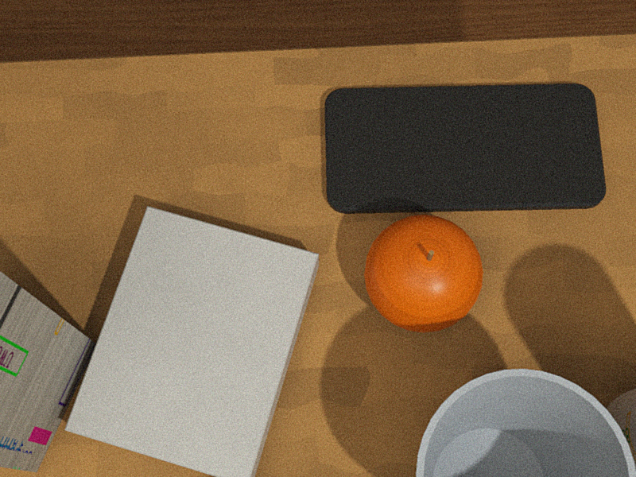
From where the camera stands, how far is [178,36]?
56.84 inches

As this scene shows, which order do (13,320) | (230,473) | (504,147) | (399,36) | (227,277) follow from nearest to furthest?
1. (13,320)
2. (230,473)
3. (227,277)
4. (504,147)
5. (399,36)

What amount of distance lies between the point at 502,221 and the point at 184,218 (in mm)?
175

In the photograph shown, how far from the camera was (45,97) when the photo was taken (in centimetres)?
52.6

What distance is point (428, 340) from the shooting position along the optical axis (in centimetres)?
48.1

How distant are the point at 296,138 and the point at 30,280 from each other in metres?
0.167

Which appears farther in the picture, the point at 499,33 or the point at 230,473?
the point at 499,33

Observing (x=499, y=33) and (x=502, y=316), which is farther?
(x=499, y=33)

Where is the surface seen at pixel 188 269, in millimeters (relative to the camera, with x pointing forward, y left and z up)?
(469, 68, -16)

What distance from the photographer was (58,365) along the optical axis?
43.5cm

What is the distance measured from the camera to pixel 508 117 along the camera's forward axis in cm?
51.0

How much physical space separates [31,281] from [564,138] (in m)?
0.307

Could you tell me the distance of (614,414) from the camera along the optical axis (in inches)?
17.33

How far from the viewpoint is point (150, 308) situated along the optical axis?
463 millimetres

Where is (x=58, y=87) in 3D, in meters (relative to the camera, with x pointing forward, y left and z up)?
(0.528, 0.152, 0.088)

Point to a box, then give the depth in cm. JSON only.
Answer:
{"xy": [195, 345], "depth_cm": 45.7}

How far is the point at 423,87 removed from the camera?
517 millimetres

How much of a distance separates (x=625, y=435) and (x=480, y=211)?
145mm
